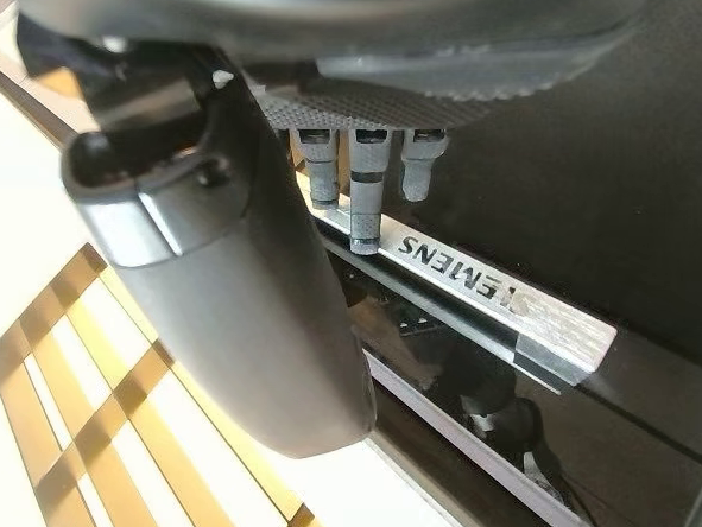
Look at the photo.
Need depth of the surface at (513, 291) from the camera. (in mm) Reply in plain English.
The range from the camera to the surface at (513, 291) is 152 mm.

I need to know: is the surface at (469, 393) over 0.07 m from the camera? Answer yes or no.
yes

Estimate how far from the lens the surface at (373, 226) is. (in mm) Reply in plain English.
Looking through the camera, the surface at (373, 226) is about 154 mm away.

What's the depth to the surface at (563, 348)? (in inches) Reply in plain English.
In camera coordinates, the surface at (563, 348) has a depth of 5.2 in.

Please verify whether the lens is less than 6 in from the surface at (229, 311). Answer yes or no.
yes

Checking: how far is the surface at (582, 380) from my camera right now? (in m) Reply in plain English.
In camera coordinates, the surface at (582, 380) has a depth of 0.147 m.

